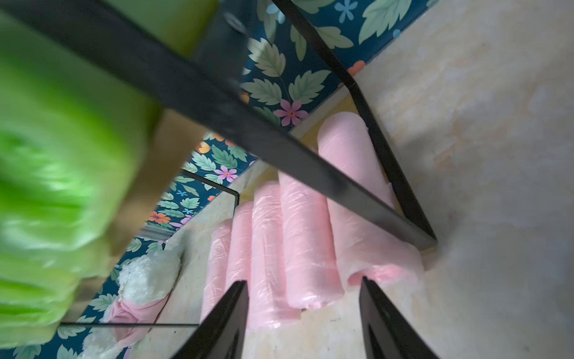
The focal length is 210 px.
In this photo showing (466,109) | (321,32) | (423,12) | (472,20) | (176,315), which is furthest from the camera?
(176,315)

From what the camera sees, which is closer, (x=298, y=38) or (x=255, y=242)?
(x=255, y=242)

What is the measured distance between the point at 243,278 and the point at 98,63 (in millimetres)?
217

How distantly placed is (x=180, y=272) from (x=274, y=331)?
0.417 m

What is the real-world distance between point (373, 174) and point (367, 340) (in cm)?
10.6

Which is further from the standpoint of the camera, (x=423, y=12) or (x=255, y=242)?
(x=423, y=12)

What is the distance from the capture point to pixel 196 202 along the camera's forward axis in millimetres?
651

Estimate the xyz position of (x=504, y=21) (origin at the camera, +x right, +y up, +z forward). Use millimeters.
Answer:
(184, 125, 162)

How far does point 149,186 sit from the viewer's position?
0.072 metres

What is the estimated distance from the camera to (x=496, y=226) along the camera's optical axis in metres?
0.124

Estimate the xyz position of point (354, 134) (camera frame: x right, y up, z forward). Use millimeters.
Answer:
(61, 38, 183)

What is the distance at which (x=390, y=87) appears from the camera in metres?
0.233

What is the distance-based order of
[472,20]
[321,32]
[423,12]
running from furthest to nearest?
[321,32], [423,12], [472,20]

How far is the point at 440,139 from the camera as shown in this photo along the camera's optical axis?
0.555 feet

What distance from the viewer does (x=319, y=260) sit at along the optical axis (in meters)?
0.159

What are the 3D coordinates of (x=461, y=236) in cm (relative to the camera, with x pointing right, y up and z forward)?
(11.9, -3.6, 13.6)

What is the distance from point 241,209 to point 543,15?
322 mm

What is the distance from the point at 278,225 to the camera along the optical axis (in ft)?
0.717

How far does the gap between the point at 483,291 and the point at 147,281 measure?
565mm

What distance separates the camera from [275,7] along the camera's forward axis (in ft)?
0.883

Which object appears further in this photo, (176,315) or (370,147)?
(176,315)

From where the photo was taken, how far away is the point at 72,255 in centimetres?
8.0

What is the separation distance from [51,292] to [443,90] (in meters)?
0.303
